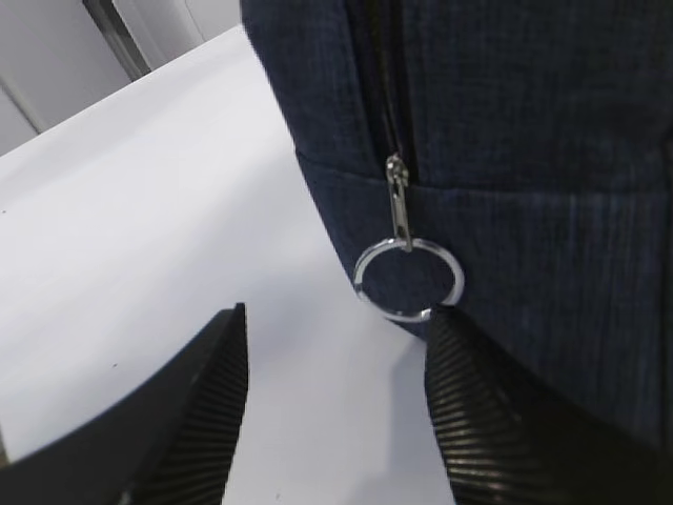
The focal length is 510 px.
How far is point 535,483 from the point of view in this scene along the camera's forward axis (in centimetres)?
6.2

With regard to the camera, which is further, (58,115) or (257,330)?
(58,115)

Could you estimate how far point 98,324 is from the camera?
0.913 ft

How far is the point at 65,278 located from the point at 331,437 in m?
0.230

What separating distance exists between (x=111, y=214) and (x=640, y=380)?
1.162 ft

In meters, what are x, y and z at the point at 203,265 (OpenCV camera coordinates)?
(-0.075, 0.018, 0.288)

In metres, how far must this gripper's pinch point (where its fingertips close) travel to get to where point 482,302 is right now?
0.047

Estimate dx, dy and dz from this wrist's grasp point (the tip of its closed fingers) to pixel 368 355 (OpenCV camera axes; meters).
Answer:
(0.013, 0.022, 0.081)

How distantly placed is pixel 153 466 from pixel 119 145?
482 mm

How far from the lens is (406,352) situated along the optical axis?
0.197m

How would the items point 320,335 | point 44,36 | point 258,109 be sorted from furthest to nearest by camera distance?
point 44,36 → point 258,109 → point 320,335

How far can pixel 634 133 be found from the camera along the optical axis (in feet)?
0.310

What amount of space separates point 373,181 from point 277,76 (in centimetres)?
3.6

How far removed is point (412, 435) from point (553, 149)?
0.109 m

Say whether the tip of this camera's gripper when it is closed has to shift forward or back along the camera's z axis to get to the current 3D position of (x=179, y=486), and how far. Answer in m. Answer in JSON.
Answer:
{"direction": "back", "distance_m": 0.047}

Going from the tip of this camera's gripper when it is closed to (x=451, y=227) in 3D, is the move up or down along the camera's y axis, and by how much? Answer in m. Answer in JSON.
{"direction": "up", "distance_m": 0.027}

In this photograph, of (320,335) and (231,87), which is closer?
(320,335)

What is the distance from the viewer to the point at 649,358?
0.119 meters

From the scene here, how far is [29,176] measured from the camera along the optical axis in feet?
1.685

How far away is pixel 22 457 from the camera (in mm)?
221

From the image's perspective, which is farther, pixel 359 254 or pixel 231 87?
pixel 231 87

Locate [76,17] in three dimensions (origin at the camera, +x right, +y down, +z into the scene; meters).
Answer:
(-0.608, -0.500, 1.205)

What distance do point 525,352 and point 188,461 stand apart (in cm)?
10.0

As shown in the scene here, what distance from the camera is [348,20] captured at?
0.108 metres

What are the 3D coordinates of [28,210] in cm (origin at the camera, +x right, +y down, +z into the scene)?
(-26.2, -1.9, 44.0)

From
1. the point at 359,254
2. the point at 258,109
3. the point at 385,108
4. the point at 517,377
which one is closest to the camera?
the point at 517,377

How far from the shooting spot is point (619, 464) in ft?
0.205
